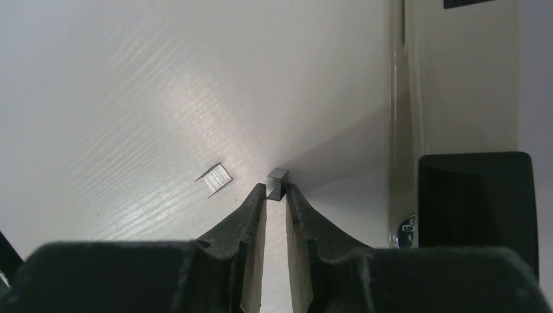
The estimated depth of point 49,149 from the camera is 200 mm.
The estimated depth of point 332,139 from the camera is 137 mm.
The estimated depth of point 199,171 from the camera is 166 mm.
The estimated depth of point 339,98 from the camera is 131 mm.
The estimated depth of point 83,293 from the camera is 30 mm.
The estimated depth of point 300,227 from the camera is 88 mm.
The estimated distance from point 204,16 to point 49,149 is 157 mm.
